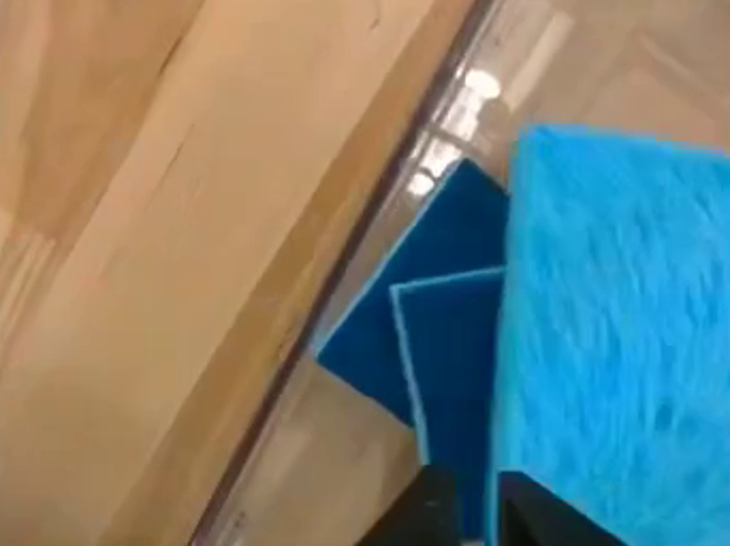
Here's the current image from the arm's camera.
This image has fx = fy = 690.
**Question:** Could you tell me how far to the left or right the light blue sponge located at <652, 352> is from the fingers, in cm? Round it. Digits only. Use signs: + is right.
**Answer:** 4

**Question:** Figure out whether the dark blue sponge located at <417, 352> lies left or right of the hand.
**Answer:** left

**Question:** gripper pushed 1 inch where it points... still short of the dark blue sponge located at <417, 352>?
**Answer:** Yes

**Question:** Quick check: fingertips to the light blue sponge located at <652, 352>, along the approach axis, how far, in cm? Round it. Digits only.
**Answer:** 4

